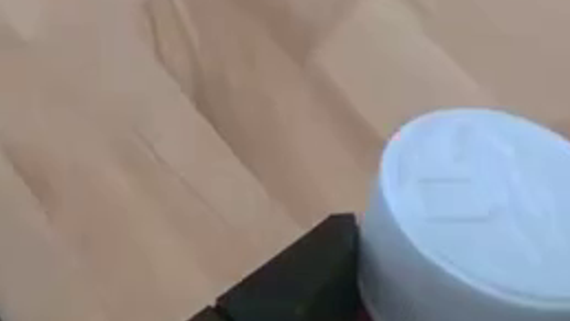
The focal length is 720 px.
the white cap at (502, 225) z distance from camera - 9.0 centimetres.
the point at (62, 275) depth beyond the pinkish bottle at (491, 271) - 26.9 centimetres.
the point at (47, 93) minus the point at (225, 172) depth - 4.9 centimetres.
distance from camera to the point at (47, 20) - 35.7 centimetres.
